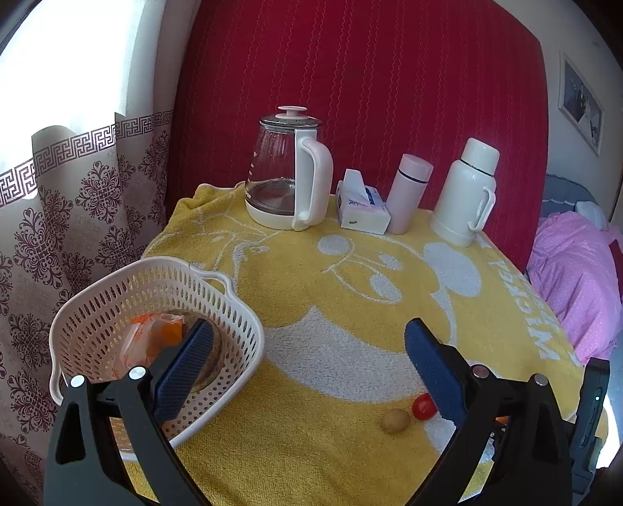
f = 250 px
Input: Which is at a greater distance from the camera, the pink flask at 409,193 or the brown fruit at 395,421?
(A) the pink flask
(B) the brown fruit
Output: A
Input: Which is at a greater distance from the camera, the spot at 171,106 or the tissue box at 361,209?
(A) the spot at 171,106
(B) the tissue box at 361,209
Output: A
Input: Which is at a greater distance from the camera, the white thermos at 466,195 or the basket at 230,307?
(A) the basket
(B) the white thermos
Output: B
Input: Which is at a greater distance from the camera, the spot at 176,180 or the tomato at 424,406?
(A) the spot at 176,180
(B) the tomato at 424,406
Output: A
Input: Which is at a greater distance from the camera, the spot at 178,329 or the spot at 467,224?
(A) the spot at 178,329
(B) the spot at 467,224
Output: B
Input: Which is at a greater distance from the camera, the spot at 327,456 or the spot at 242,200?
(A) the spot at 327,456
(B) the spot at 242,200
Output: B
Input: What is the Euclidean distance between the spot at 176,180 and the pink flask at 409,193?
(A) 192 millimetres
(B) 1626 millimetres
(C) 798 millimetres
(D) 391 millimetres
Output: C
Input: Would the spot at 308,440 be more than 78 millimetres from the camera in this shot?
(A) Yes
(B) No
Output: A
